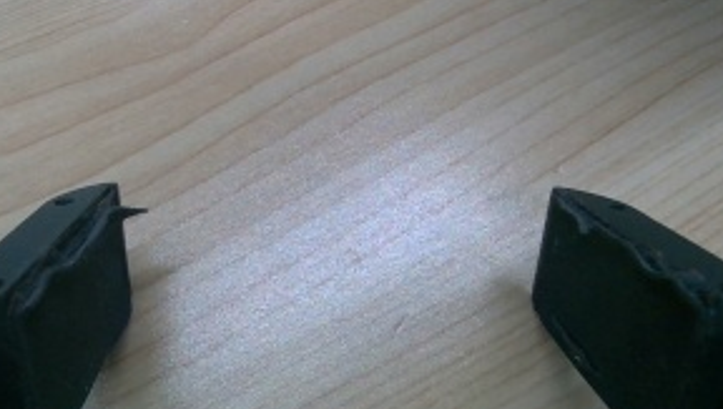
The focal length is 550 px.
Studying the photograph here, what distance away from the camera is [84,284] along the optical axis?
73 millimetres

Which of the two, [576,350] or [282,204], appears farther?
[282,204]

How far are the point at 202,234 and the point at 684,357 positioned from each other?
80 mm

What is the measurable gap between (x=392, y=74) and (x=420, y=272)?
0.049 metres

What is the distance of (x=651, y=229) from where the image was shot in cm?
8.1

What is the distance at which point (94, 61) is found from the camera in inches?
4.76

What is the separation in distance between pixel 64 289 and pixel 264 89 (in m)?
0.069

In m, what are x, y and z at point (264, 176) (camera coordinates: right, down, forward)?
(-0.020, -0.006, 0.113)

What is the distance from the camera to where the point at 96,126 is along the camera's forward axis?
11.3 cm

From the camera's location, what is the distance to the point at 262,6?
13.5 cm

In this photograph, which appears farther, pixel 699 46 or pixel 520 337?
pixel 699 46

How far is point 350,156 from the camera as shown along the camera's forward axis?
0.386 ft

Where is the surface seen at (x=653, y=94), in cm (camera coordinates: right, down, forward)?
(6.7, -2.6, 13.6)

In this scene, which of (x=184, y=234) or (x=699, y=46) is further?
(x=699, y=46)

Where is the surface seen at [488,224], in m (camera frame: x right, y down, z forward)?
(0.025, 0.004, 0.114)

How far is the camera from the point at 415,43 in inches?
5.30

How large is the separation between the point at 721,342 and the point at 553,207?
31 millimetres

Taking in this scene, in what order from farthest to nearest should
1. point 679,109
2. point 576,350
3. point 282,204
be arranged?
point 679,109, point 282,204, point 576,350

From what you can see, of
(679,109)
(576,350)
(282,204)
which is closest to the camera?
(576,350)

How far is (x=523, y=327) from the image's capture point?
10.5 cm

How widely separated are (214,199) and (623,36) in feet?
0.355

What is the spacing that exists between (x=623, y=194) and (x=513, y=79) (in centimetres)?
3.6

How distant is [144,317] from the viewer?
0.315 feet
